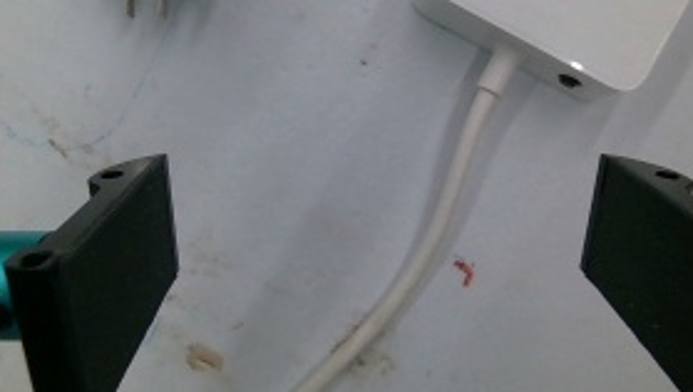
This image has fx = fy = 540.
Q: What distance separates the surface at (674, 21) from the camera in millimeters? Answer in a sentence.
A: Relative to the camera, the surface at (674, 21) sits at a depth of 185 millimetres.
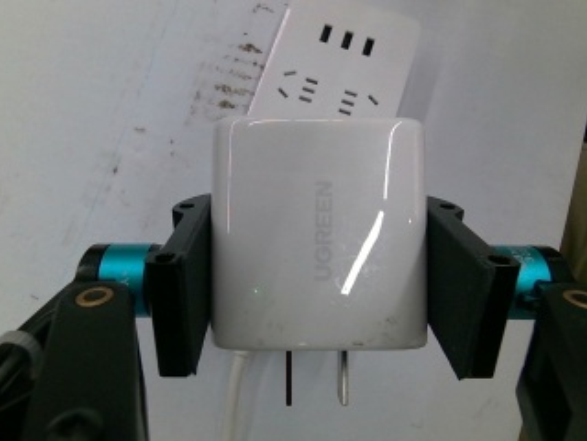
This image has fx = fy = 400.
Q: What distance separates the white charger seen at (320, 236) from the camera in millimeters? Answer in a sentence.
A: Relative to the camera, the white charger seen at (320, 236) sits at a depth of 79 millimetres.
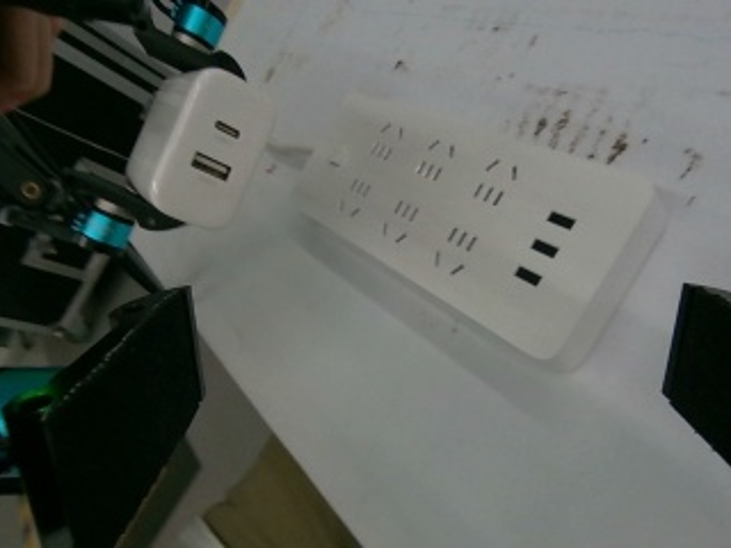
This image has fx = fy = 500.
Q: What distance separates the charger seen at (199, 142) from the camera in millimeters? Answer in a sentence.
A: Relative to the camera, the charger seen at (199, 142) sits at a depth of 149 millimetres.
